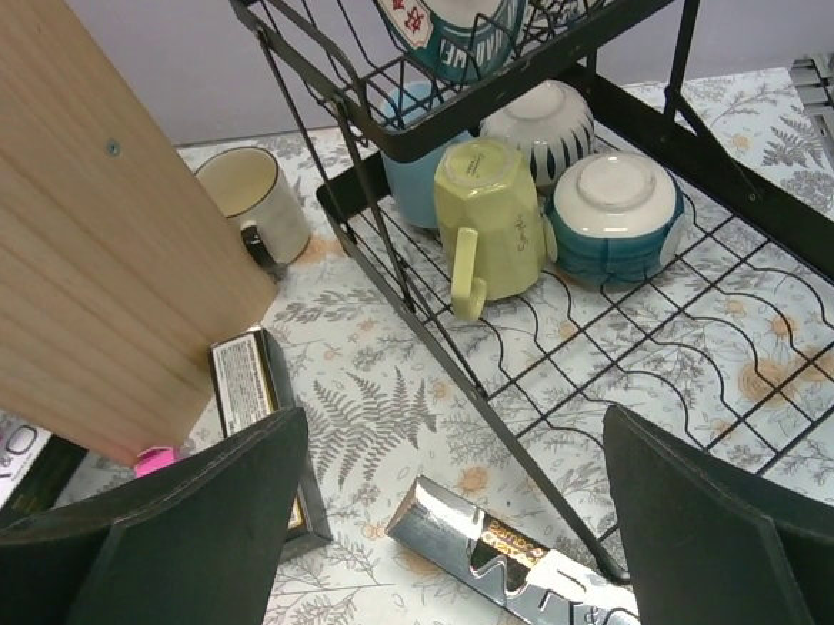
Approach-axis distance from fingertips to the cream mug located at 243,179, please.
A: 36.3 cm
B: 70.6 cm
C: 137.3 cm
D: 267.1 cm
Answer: A
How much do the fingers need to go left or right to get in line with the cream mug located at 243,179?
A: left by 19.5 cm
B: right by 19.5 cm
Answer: A
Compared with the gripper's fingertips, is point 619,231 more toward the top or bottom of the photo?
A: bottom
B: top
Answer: B
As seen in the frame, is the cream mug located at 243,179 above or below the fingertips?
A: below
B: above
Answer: B
